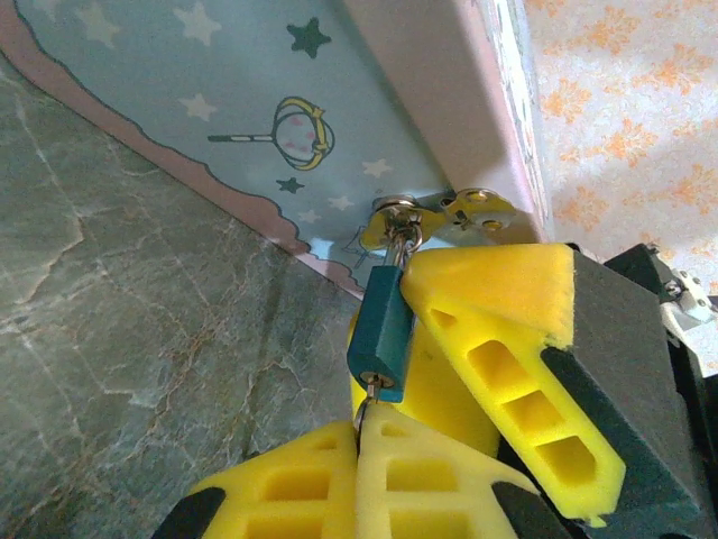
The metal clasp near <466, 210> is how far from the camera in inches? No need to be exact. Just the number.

4

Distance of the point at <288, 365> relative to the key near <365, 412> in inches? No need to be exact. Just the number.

2

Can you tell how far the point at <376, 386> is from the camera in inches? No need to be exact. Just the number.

4

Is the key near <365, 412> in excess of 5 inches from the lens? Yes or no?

no

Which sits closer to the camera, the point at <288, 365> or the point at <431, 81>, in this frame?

point at <431, 81>

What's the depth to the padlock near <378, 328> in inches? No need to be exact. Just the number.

4

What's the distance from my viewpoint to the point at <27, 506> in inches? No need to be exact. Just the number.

3

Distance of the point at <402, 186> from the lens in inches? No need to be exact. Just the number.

4

